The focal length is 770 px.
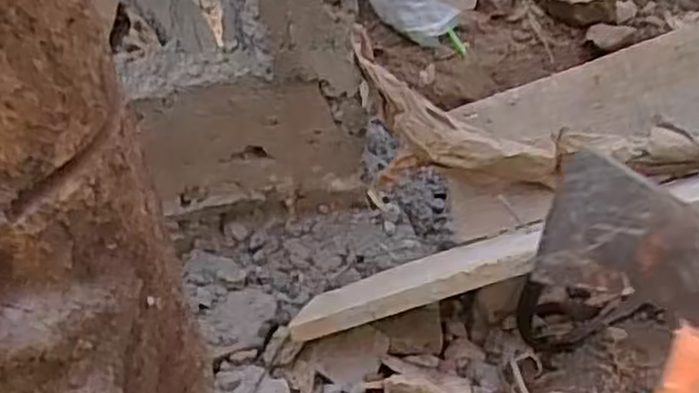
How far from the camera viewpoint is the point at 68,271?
0.37 meters

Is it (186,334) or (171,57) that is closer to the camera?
(186,334)

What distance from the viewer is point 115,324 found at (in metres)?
0.40

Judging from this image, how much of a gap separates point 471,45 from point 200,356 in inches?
39.45

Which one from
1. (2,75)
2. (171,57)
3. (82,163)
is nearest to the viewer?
(2,75)

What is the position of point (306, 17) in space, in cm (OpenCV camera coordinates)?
(-4.3, -18.0, 78.8)

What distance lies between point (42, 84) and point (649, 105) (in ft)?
2.40

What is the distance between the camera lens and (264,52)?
31.49 inches

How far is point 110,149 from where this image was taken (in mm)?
392

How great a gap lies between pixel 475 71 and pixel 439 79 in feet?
0.24

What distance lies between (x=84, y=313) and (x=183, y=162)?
0.50 metres

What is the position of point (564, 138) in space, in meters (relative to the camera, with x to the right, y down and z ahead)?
(0.242, -0.065, 0.872)

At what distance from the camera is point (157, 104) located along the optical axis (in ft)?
2.65

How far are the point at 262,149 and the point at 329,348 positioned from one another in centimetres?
23.6

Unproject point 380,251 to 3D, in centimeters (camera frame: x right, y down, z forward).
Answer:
(3.7, 6.6, 92.5)

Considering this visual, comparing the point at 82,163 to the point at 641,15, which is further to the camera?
the point at 641,15

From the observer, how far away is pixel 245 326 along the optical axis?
2.682 feet

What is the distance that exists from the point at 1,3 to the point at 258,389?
0.50 m

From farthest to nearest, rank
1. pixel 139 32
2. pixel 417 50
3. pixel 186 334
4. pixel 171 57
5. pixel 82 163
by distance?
pixel 417 50 > pixel 139 32 > pixel 171 57 > pixel 186 334 > pixel 82 163

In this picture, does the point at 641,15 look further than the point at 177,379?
Yes

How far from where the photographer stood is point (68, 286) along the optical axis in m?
0.38

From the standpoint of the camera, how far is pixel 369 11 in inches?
59.73

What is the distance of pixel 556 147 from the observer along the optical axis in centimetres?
87.2
